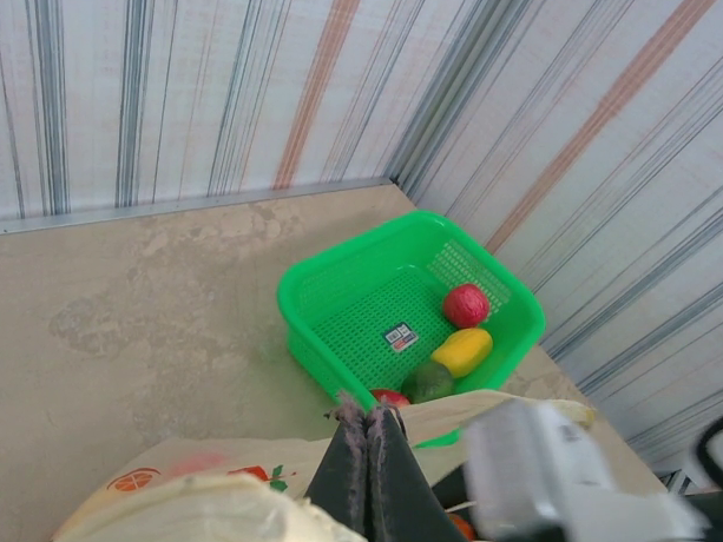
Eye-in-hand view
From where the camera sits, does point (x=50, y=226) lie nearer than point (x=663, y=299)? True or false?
True
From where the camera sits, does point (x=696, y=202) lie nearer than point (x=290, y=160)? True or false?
True
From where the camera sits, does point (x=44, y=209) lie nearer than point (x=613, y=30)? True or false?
True
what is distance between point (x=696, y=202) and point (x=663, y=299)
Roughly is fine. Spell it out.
Six inches
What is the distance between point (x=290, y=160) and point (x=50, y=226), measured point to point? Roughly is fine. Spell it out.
Fifteen inches
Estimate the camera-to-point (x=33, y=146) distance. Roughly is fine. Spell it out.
Twenty inches
